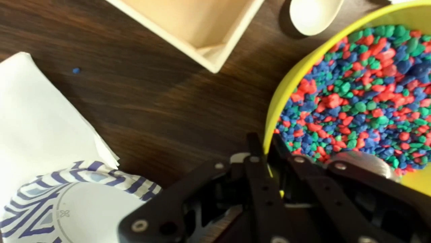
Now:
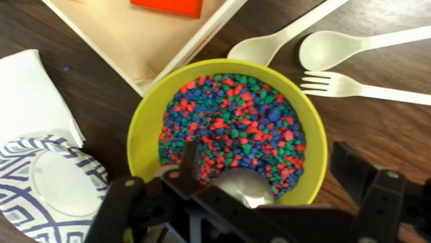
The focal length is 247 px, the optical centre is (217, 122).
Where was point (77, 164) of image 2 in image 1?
[127, 190]
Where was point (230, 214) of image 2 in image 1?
on the gripper
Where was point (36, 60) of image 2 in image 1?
[31, 66]
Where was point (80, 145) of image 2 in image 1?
[115, 167]
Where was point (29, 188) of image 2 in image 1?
[58, 239]
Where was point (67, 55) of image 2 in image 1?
[72, 52]
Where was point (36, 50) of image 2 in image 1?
[27, 54]
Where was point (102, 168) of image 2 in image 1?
[158, 188]
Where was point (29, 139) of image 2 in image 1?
[53, 174]
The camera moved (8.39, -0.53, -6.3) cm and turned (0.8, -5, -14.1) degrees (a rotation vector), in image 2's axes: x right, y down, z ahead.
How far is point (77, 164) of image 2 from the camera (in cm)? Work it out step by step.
Match in image 1: (127, 190)
Lens distortion: small
Corrected for the turn = (127, 190) rotated by (-0.8, 5, 14.1) degrees = (137, 171)
Parallax in x = 137 − 77 = 60 px
Pixels from centre = 137 − 217 = -80 px
Depth = (focal length × move right − pixels from centre × move ahead) ÷ parallax = (247 × 8.39 − (-80) × (-6.3)) ÷ 60 = (2072.33 − 504) ÷ 60 = 1568.33 ÷ 60 = 26.1 cm
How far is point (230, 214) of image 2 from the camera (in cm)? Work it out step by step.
Match in image 1: it moves with the camera, so can't triangulate
Estimated depth ≈ 8.3 cm
